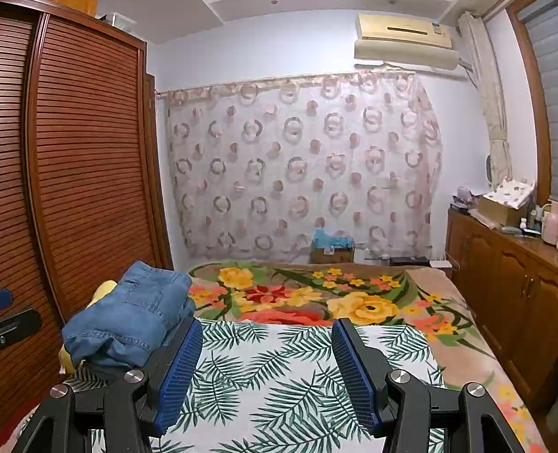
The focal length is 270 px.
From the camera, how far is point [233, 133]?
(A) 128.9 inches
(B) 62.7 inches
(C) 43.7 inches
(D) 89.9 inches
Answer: (D) 89.9 inches
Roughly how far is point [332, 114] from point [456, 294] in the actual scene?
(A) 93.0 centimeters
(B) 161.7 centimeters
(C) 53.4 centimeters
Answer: (B) 161.7 centimeters
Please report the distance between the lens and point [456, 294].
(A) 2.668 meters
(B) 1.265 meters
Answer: (B) 1.265 meters
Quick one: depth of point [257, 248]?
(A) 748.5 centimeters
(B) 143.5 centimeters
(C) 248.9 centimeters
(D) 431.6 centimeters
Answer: (C) 248.9 centimeters
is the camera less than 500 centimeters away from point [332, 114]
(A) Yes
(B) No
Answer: (A) Yes
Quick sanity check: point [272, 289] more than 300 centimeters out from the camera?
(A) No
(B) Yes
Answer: (A) No
